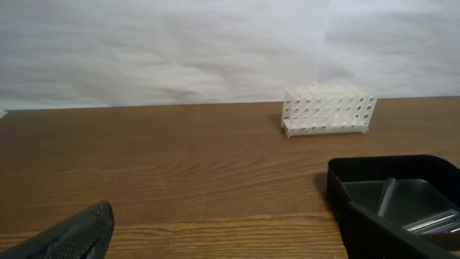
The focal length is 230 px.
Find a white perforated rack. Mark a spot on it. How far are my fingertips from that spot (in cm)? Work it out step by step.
Where the fingertips would meet: pixel (225, 216), depth ~ 9.7 cm
White perforated rack: pixel (325, 108), depth ~ 46.2 cm
Ahead = object depth - fingertip depth = 46.2 - 9.7 = 36.5 cm
Right of the fingertips ~ 19.8 cm
Down from the fingertips ~ -7.8 cm
Distance = sqrt(ahead**2 + right**2 + down**2) = sqrt(36.5**2 + 19.8**2 + (-7.8)**2) = 42.3 cm
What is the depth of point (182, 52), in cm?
56.9
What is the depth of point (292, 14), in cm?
54.2
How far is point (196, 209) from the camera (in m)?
0.318
